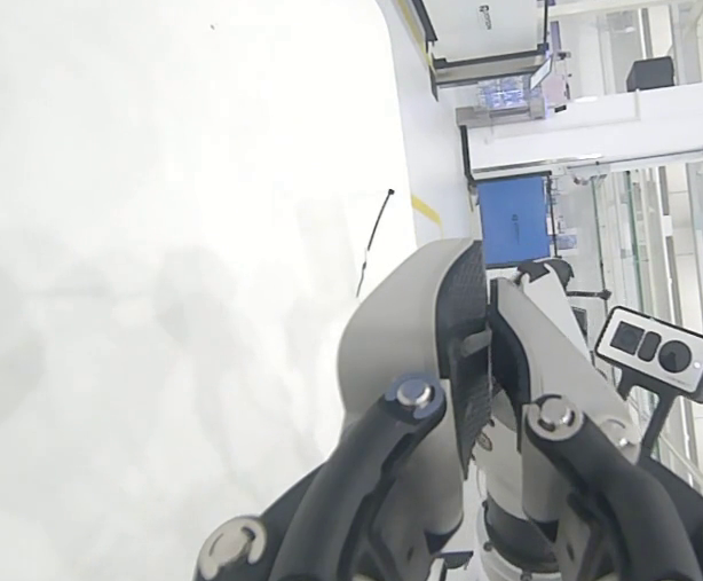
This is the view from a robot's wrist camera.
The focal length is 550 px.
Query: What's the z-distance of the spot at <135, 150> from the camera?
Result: About 10.2 in
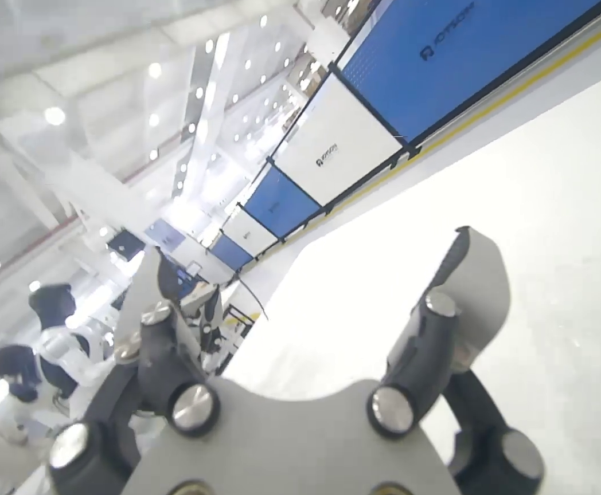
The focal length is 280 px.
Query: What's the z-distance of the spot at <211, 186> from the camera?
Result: About 243.9 in
